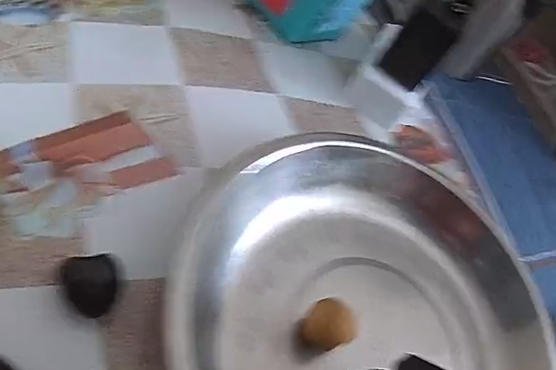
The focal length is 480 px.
Hey, can you tell me if the small brown fruit seen at (327, 327) is narrower than 70mm? (Y/N) Y.
Is the steel bowl seen at (305, 219) located up or down from the small brown fruit seen at (327, 327), as seen in the picture? Up.
